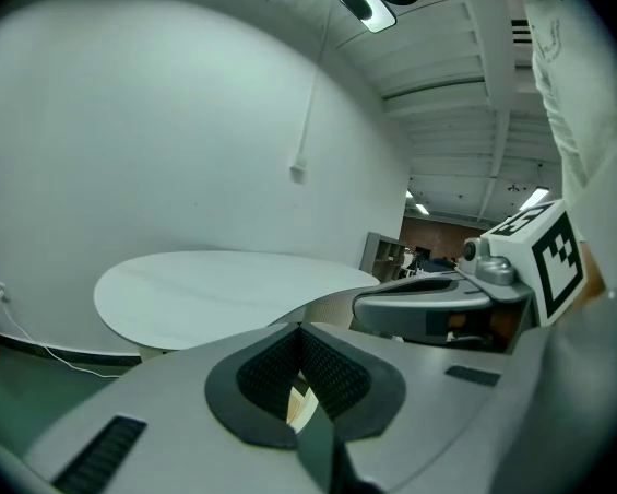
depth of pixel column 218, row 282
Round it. About 46cm
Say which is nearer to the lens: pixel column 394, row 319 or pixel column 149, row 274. Pixel column 394, row 319
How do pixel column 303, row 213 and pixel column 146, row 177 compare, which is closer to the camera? Pixel column 146, row 177
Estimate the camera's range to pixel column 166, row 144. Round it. About 52cm
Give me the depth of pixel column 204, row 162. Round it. About 65cm
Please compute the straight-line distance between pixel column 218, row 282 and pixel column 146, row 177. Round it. About 61cm
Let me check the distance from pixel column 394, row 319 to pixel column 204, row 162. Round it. About 91cm
